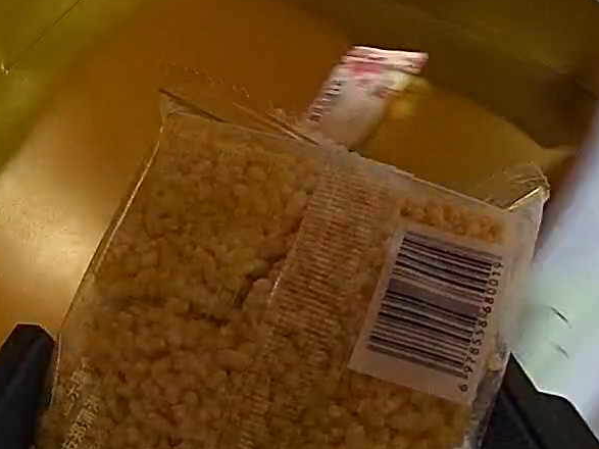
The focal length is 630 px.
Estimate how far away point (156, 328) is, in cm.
9.8
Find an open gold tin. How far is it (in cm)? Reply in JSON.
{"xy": [21, 60], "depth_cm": 32.4}
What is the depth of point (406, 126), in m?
0.244
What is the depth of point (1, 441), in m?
0.083
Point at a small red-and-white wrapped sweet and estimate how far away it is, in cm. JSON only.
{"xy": [368, 81], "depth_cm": 25.1}
